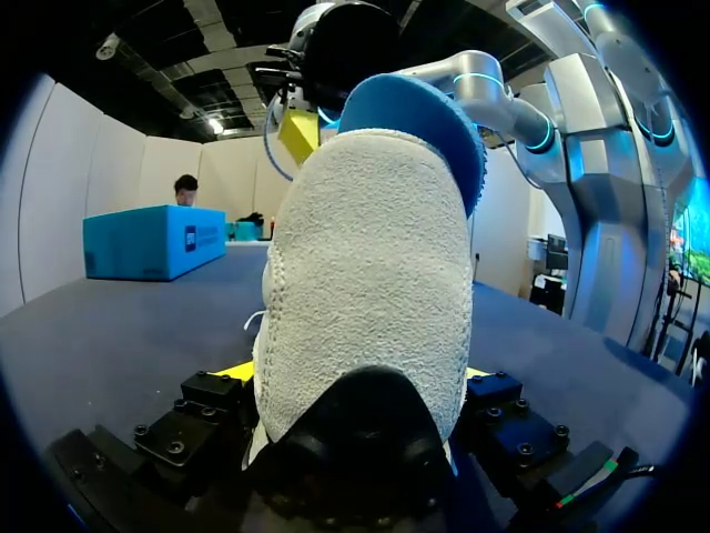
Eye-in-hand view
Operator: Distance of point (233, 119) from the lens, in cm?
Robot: 408.0 centimetres
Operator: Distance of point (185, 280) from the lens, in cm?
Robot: 35.4 centimetres
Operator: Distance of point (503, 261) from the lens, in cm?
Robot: 233.8 centimetres
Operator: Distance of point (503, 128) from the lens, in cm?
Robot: 38.9 centimetres
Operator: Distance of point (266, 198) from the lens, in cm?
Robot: 230.3 centimetres
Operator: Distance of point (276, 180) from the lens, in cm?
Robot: 226.9 centimetres
